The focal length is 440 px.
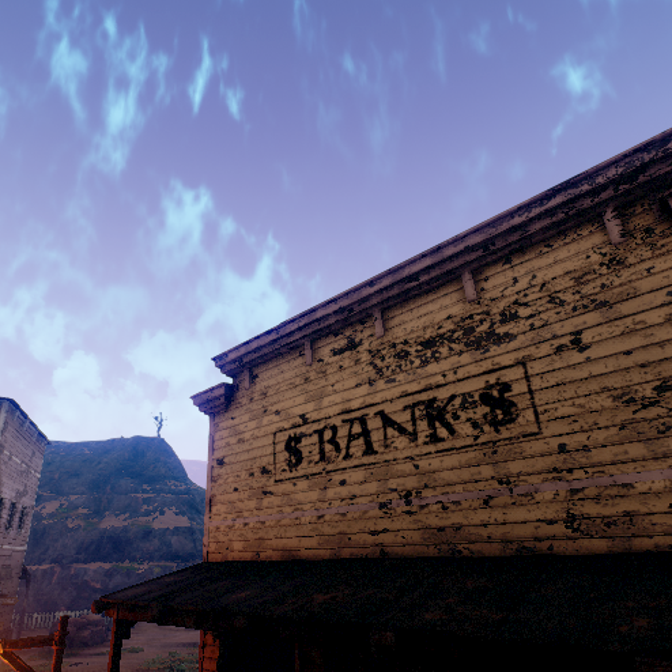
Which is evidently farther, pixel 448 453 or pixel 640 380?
pixel 448 453

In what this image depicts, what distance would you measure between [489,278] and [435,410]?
7.19ft

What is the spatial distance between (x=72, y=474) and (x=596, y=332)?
6228 cm

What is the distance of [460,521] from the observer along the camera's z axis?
6.01 m

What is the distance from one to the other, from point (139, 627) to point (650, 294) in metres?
32.2

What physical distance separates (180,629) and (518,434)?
2876 cm

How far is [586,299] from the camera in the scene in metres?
6.08

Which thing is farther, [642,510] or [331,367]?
[331,367]

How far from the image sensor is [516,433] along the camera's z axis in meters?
6.01

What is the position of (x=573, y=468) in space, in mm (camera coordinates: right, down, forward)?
(2864, 1641, 5458)

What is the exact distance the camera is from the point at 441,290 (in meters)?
7.52

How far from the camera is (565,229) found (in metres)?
6.55

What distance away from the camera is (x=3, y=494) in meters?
18.3

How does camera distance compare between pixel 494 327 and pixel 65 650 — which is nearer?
pixel 494 327

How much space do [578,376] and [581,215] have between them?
222 centimetres

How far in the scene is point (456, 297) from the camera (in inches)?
287

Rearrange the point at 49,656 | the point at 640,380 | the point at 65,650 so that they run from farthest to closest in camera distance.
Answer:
the point at 65,650
the point at 49,656
the point at 640,380

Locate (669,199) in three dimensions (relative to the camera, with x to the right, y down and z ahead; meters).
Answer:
(3.85, -1.55, 5.62)

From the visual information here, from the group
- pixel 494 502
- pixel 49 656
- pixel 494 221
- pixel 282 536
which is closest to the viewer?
pixel 494 502

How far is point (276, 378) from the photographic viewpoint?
9354 millimetres

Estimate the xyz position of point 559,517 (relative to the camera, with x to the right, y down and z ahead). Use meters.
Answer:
(2.68, 2.21, 5.34)

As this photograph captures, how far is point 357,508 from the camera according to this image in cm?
705

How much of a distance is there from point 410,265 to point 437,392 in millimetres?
2231
